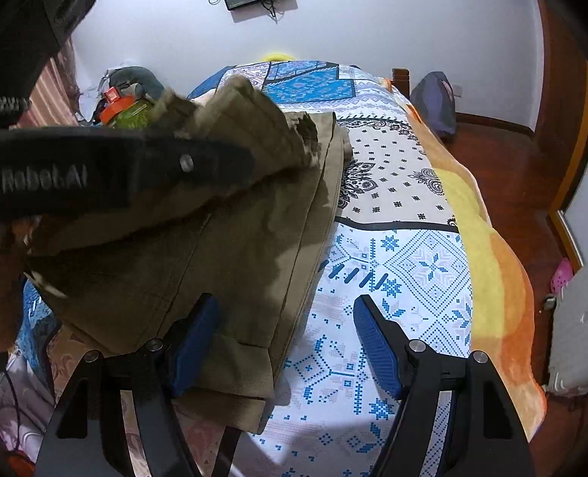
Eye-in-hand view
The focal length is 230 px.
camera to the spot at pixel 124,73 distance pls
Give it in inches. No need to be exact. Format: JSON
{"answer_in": 42}
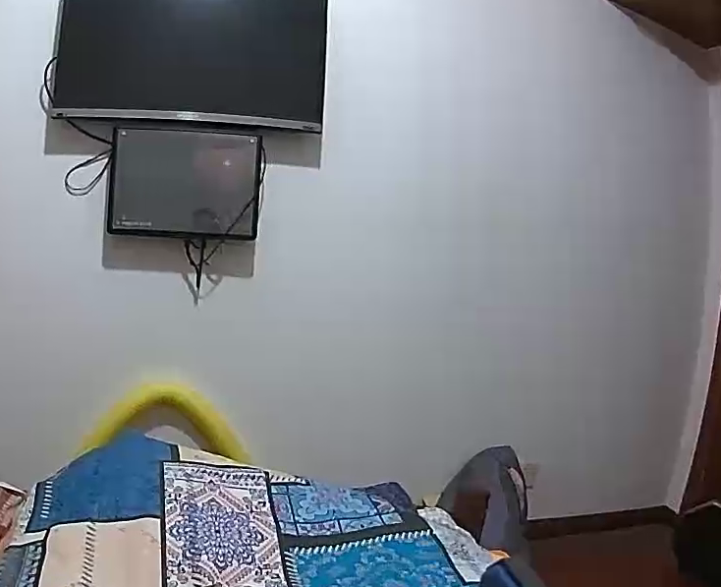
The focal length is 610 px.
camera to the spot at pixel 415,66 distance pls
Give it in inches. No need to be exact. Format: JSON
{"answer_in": 70}
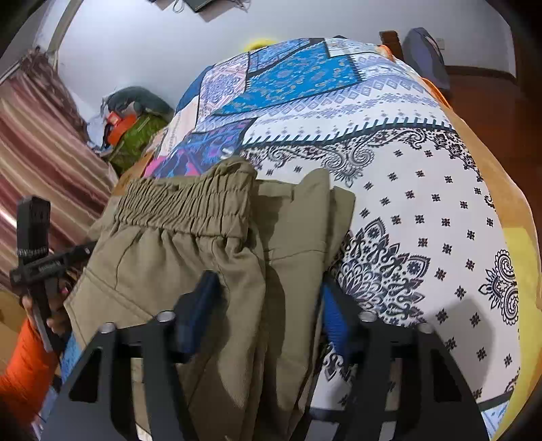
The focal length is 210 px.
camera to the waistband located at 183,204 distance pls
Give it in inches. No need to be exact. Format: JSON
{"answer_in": 6}
